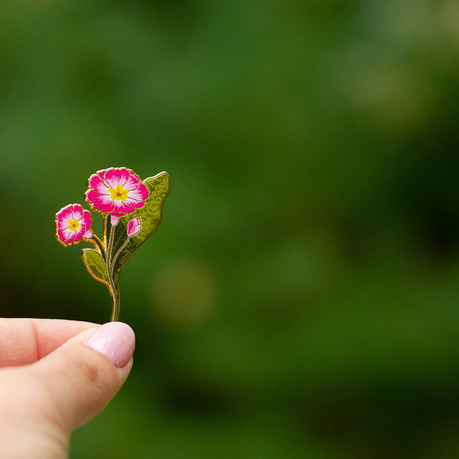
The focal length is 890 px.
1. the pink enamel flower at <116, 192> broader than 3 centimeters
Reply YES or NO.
NO
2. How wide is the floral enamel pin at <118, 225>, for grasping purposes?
3.1 centimeters
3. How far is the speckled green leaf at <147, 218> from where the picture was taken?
25.4 centimeters
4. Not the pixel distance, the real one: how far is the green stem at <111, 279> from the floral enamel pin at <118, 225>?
1.6 centimeters
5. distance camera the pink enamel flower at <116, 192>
24.7 centimeters
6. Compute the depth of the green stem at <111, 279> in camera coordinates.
25.6 centimeters
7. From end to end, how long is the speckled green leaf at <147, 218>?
3.4 centimeters
